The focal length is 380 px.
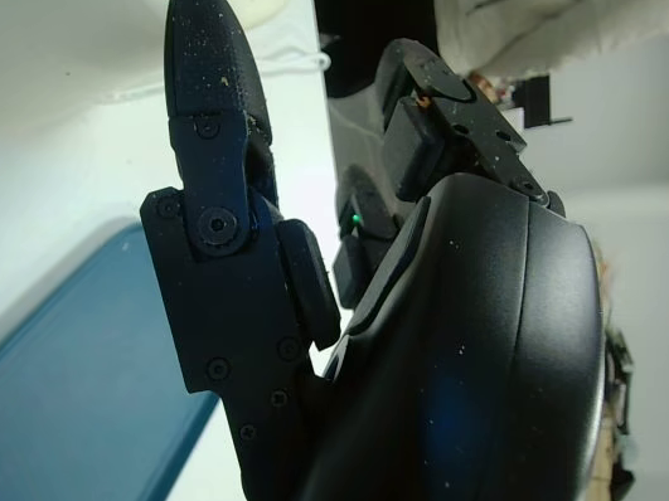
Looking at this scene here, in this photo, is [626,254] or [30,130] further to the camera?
[626,254]

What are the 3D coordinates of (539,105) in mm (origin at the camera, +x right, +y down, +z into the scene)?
(1733, -1227, 3236)

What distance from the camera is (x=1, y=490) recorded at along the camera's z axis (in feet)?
0.684

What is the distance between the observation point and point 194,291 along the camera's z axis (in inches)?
2.95

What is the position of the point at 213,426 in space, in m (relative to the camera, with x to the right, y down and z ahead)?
(-0.121, 0.177, 0.374)

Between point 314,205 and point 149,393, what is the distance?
317mm

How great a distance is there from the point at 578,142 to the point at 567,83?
51.2 cm

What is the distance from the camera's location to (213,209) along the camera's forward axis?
0.244 ft

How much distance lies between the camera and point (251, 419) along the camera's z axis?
7.4cm

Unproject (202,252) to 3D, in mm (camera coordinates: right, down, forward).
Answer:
(-26, 0, 75)

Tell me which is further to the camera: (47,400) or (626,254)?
(626,254)

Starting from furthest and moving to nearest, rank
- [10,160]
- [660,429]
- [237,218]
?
[660,429] > [10,160] > [237,218]

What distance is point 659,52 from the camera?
3070 mm

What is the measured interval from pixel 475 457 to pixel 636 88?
4194 millimetres

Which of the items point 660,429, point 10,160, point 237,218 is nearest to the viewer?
point 237,218

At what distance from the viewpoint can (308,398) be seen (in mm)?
76

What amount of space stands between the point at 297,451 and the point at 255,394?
14mm

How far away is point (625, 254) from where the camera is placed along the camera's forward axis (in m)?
3.150

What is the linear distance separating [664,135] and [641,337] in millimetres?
1689

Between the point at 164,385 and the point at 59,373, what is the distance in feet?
0.304

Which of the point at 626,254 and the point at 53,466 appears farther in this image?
the point at 626,254

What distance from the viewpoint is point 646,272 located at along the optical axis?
3.118 m

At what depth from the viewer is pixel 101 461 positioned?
0.267m
